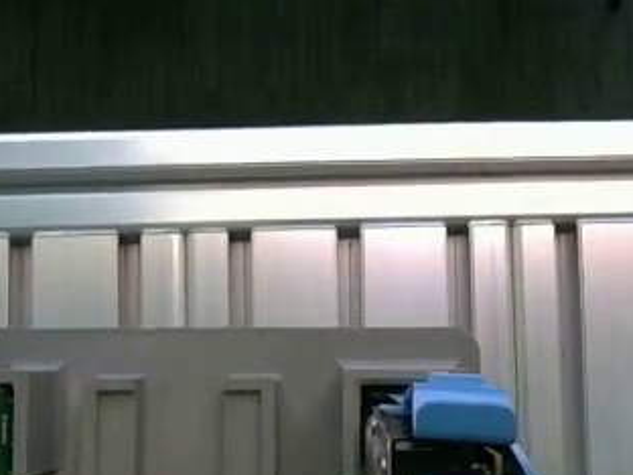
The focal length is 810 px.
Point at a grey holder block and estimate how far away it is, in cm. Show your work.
Position in the image: (250, 394)
Opposite edges: (221, 463), (276, 464)
Span in the image = sqrt((276 - 221)^2 + (464 - 463)^2) = 55 px
True span: about 1.9 cm
Depth = focal length * true span / span in the image = 810 * 1.9 / 55 = 28.0 cm
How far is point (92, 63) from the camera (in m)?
1.117
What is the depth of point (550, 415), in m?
0.290
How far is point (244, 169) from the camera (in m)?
0.292
